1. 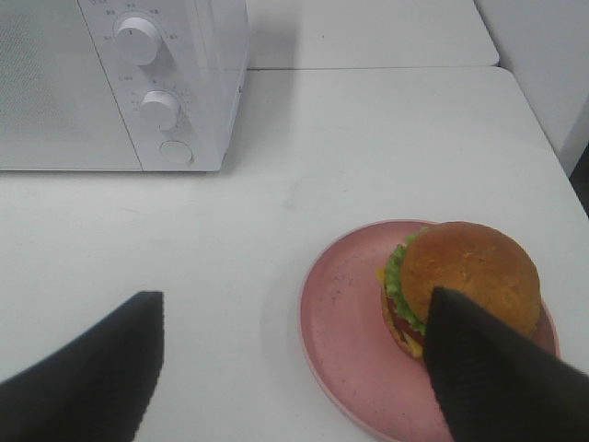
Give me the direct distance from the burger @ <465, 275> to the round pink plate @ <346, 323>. 12.8 cm
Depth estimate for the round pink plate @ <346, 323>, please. 41.4 cm
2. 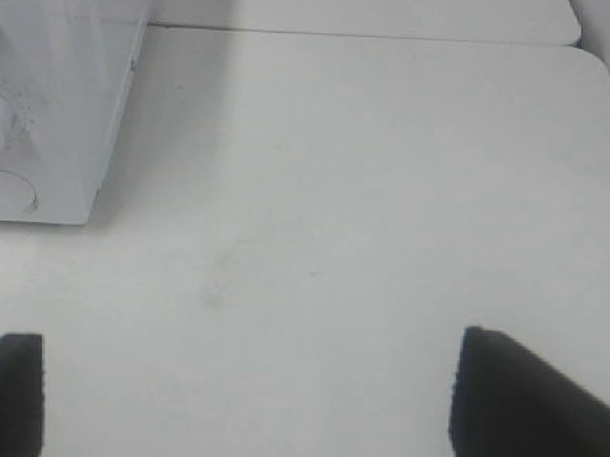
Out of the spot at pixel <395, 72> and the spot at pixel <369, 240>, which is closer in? the spot at pixel <369, 240>
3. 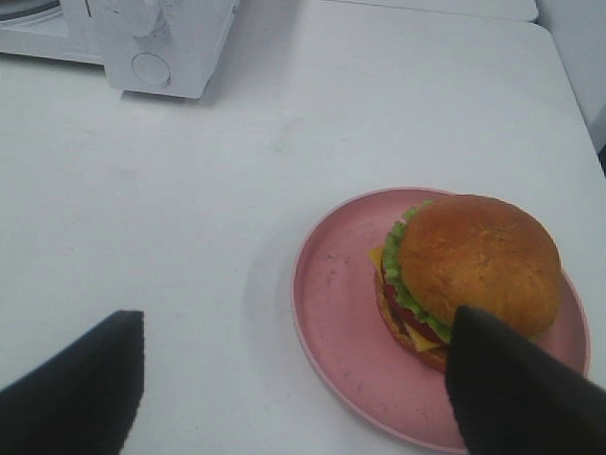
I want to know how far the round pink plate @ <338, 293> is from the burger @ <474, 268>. 11.6 cm
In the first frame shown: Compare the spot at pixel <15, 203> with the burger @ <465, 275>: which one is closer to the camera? the burger @ <465, 275>
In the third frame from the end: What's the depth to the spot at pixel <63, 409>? 7.0 cm
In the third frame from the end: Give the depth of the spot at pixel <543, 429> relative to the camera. 7.0 cm
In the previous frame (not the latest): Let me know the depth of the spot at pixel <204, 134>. 53.5 cm
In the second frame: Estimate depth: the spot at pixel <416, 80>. 59.7 cm
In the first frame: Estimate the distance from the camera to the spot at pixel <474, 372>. 9.5 cm
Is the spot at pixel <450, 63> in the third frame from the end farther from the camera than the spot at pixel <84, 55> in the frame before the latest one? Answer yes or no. yes
